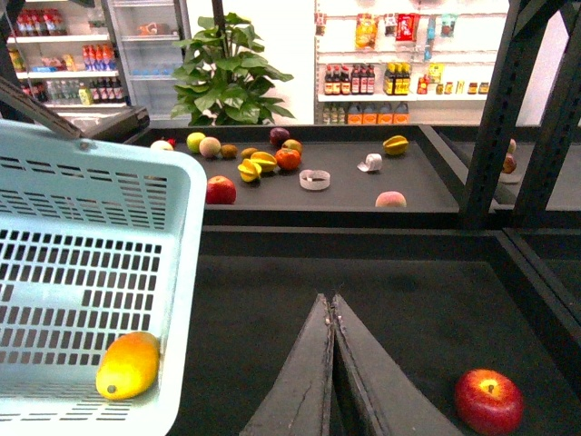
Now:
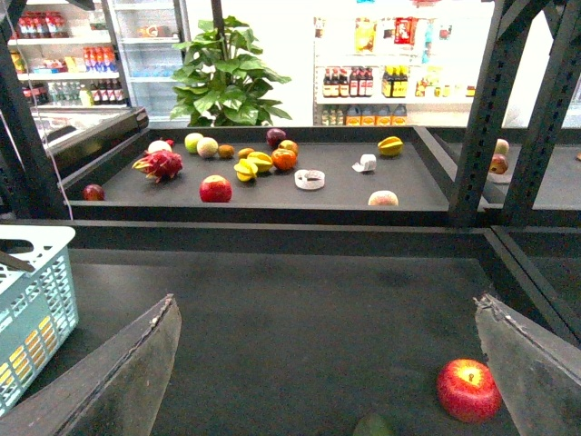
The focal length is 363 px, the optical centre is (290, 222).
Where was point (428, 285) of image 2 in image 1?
[440, 290]
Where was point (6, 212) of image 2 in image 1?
hidden
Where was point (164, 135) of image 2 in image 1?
[166, 135]
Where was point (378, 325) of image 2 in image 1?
[390, 332]
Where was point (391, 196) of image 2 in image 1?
[399, 197]
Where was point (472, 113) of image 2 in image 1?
[485, 114]
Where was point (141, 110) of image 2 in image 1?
[142, 109]
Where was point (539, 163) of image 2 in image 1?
[554, 164]
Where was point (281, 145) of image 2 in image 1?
[285, 145]
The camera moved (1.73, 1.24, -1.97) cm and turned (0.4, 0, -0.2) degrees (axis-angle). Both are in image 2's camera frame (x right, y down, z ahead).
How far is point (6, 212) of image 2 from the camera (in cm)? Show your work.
Same point in image 1: hidden, so can't triangulate
Depth by eye ≈ 94.3 cm
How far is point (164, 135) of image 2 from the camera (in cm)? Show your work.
Same point in image 1: (166, 135)
Lens distortion: small
With the camera's turn undone = (166, 135) rotated by (-0.4, 0, 0.2) degrees = (167, 137)
Parallax in x = 167 - 164 = 3 px, too small to triangulate
Depth by eye ≈ 163.3 cm
